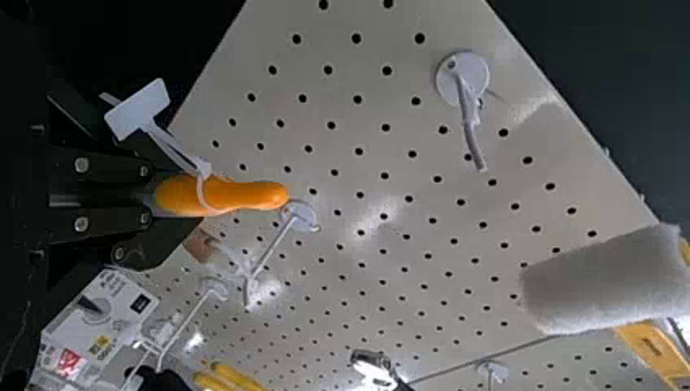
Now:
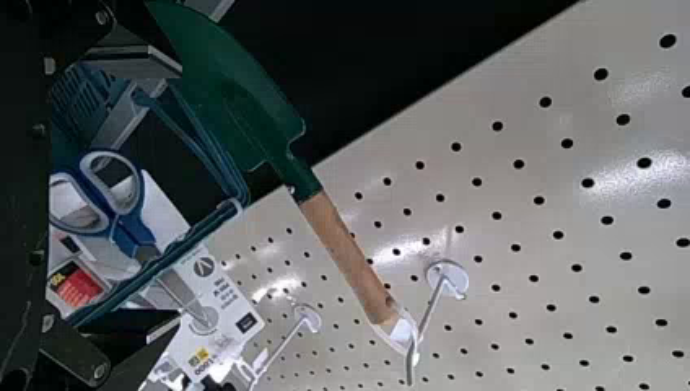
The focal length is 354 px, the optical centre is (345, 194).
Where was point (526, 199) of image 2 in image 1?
[322, 128]
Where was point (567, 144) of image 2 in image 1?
[330, 71]
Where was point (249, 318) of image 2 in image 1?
[142, 299]
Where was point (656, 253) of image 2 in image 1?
[431, 145]
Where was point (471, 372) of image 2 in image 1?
[356, 294]
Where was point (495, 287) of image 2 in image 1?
[338, 213]
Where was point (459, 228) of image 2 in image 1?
[288, 169]
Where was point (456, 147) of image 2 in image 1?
[254, 98]
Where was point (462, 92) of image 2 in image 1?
[234, 47]
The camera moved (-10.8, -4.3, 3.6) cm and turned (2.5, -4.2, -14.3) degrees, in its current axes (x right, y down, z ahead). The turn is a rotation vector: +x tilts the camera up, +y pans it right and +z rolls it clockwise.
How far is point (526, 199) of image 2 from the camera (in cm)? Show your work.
Match in image 1: (322, 128)
Lens distortion: small
Without the rotation = (322, 128) rotated by (-2.5, 4.2, 14.3) degrees = (363, 143)
Disparity in x = 363 - 526 = -163 px
Pixels from centre = 363 - 345 = 18 px
Depth = (focal length * move right - pixels from centre * move ahead) / disparity = (354 * (-10.8) - 18 * 3.6) / (-163) = (-3823.2 - 64.8) / (-163) = -3888 / (-163) = 23.9 cm
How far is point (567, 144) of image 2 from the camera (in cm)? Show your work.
Match in image 1: (330, 71)
Lens distortion: small
Without the rotation = (330, 71) rotated by (-2.5, 4.2, 14.3) degrees = (384, 91)
Disparity in x = 384 - 567 = -183 px
Pixels from centre = 384 - 345 = 39 px
Depth = (focal length * move right - pixels from centre * move ahead) / disparity = (354 * (-10.8) - 39 * 3.6) / (-183) = (-3823.2 - 140.4) / (-183) = -3963.6 / (-183) = 21.7 cm
